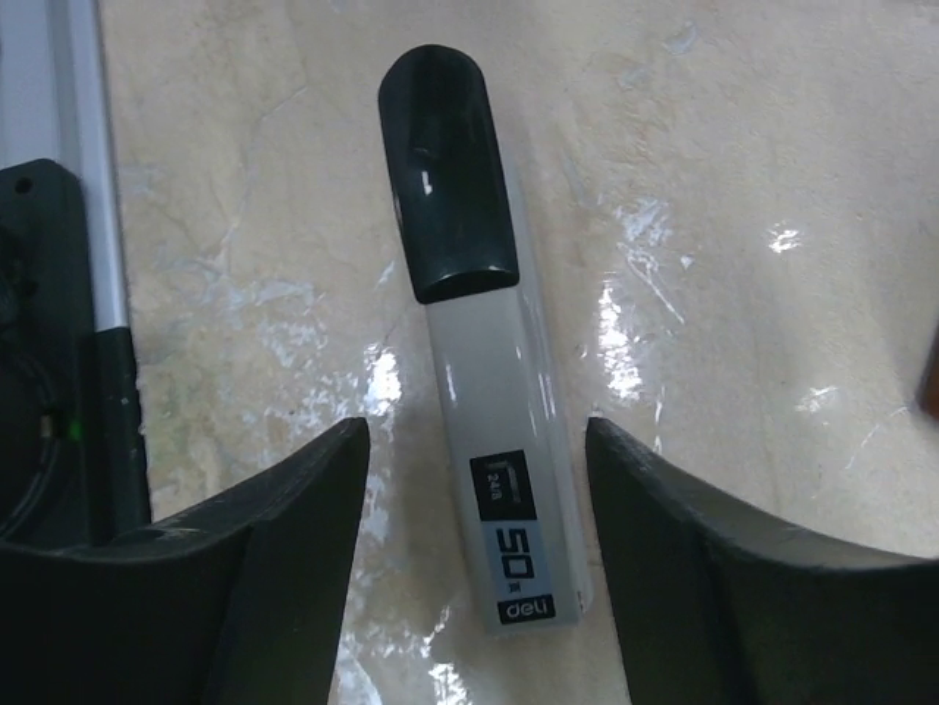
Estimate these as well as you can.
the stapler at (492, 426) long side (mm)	140
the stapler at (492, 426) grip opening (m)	0.028
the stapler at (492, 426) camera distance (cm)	13.4
